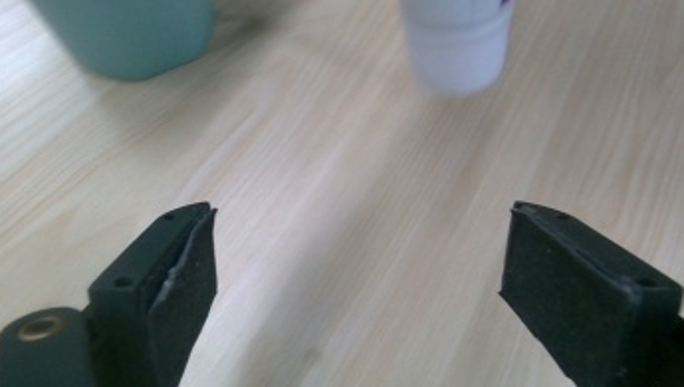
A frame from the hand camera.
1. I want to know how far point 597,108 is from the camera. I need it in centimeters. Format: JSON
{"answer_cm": 22}
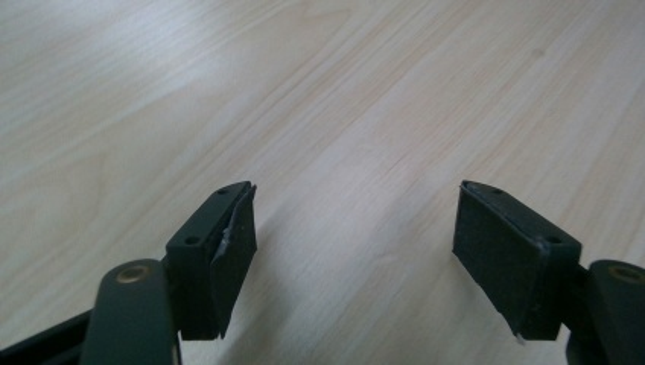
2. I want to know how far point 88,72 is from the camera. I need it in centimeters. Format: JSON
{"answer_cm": 16}
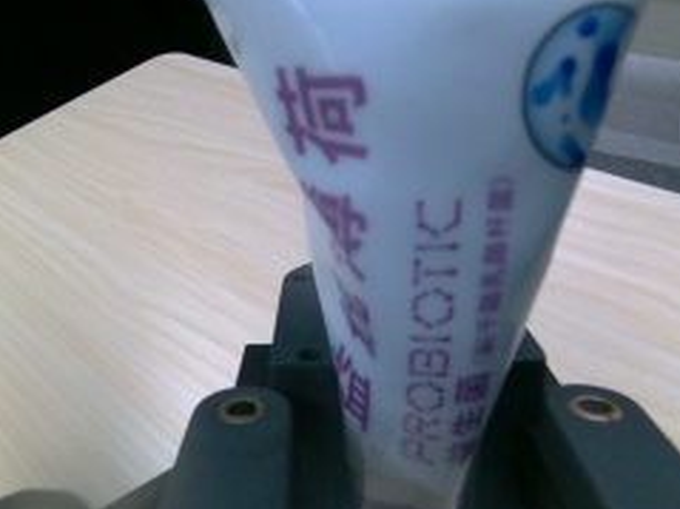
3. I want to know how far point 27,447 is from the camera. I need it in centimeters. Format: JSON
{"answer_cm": 28}
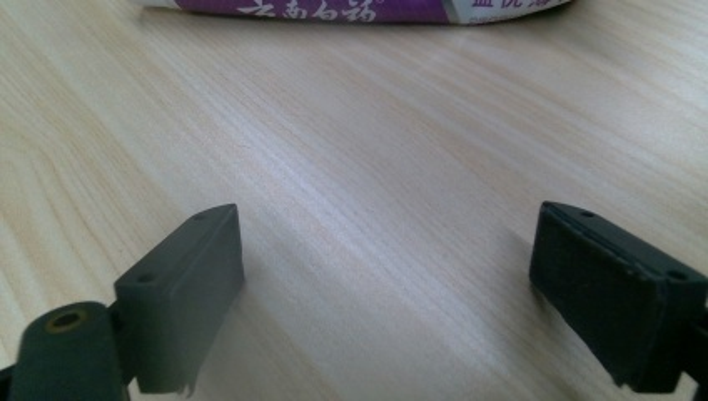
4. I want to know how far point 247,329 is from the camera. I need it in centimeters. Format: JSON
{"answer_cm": 9}
